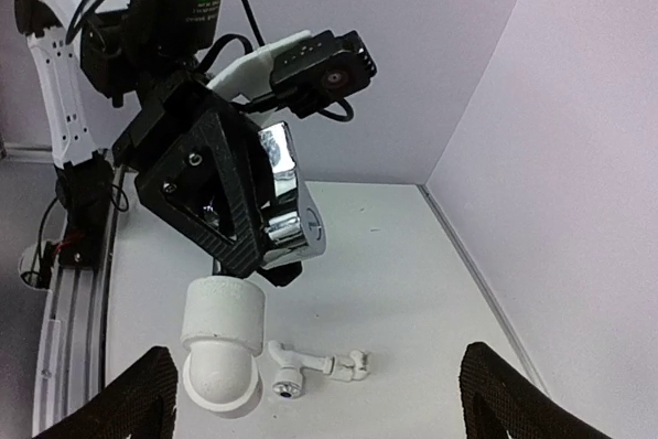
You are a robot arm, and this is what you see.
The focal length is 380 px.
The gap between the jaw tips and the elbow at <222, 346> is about 2.5 inches.
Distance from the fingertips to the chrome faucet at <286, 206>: 3.6 inches.
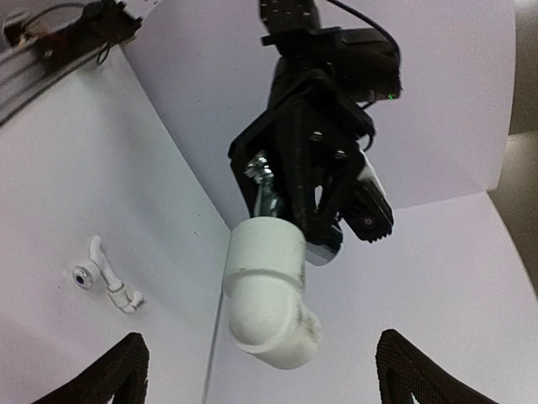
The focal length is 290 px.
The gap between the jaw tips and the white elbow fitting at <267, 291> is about 0.8 inches.
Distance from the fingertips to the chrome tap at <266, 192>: 3.6 inches.
